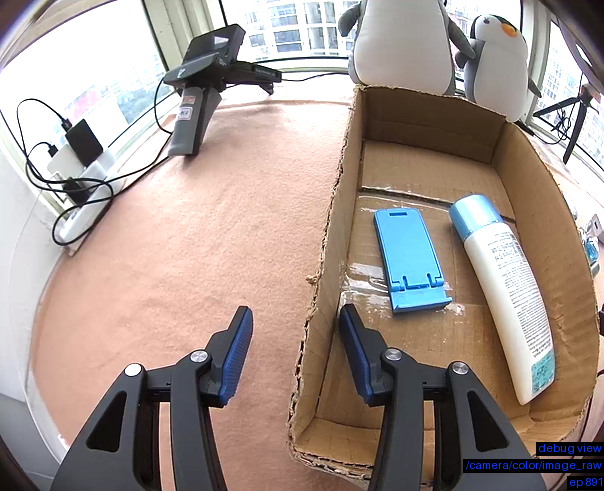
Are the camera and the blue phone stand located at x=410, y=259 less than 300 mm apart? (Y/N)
Y

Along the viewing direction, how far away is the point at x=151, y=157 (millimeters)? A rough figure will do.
275

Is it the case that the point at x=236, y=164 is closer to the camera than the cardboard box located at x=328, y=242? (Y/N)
N

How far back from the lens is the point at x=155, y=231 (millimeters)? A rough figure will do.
191

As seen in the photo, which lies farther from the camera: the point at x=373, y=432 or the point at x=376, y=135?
point at x=376, y=135

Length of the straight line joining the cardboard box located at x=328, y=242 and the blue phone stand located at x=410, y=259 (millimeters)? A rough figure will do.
72

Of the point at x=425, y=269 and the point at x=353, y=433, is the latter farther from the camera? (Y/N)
N

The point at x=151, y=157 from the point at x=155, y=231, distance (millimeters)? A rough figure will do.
167

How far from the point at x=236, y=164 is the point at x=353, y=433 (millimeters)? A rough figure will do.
244

